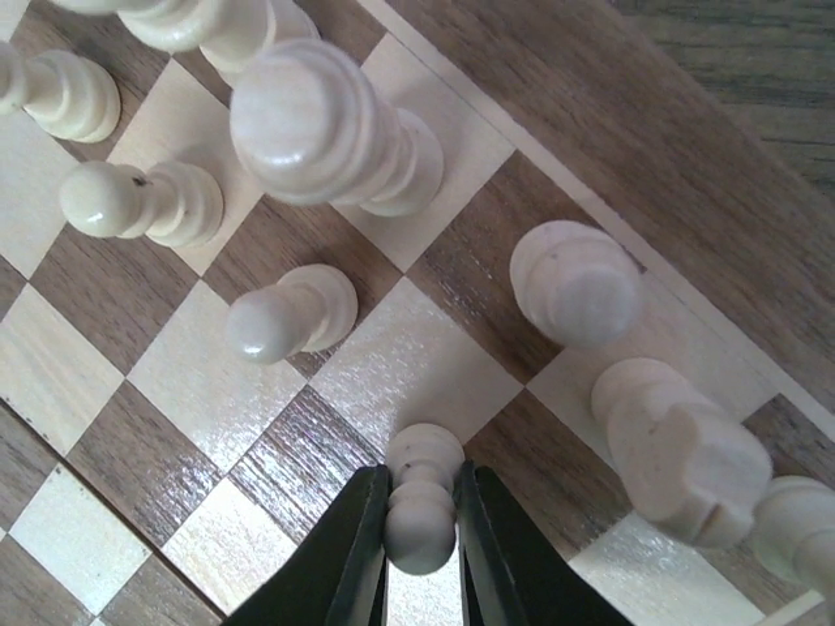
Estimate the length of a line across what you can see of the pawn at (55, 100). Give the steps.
Real size ≈ 1.5 cm
Opposite edges: (50, 134), (64, 53)
Size in pixels = √((64 − 50)² + (134 − 53)²) = 82 px
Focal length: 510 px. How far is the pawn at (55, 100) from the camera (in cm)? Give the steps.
Distance = focal length × real size ÷ size in pixels = 510 × 1.5 ÷ 82 = 9.3 cm
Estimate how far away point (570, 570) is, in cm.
5.7
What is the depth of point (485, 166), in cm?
8.9
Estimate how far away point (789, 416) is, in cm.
8.7
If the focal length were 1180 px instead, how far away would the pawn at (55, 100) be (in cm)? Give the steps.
Distance = focal length × real size ÷ size in pixels = 1180 × 1.5 ÷ 82 = 21.6 cm
